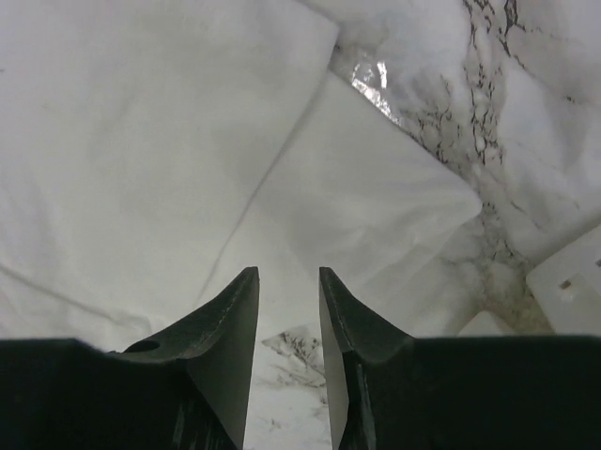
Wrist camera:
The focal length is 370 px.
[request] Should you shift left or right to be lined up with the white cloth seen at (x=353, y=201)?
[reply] right
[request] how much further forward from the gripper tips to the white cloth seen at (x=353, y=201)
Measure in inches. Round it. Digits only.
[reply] 2
